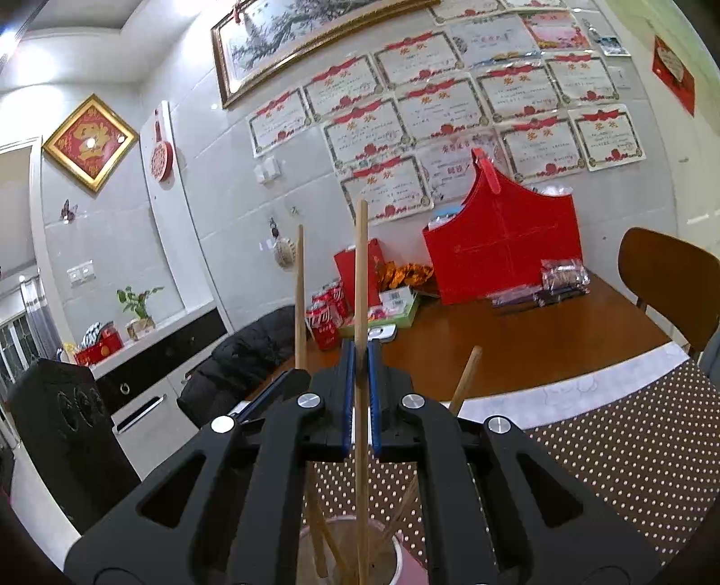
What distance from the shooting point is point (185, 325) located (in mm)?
1081

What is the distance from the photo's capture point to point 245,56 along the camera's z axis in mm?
829

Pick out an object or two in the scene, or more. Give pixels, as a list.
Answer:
- cup (349, 556)

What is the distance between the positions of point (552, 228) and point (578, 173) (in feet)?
1.00

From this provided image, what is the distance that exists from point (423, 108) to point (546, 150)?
1.336ft

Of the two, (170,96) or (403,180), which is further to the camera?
(170,96)

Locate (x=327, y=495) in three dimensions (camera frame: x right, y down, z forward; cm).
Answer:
(-4.1, 26.0, 25.4)

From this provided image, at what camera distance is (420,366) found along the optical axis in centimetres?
48.0

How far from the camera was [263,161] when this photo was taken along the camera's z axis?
0.97m

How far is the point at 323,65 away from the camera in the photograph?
2.545ft

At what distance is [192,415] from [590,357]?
0.79m

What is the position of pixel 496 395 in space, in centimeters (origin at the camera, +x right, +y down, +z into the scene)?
(18.9, 16.6, 33.1)

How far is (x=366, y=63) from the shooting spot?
0.73m

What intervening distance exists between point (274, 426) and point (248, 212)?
1.14 m

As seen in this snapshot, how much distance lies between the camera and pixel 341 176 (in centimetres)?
89.4

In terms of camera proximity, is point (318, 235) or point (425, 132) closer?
point (425, 132)

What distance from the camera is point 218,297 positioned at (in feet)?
4.20

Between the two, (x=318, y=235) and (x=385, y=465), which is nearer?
(x=385, y=465)
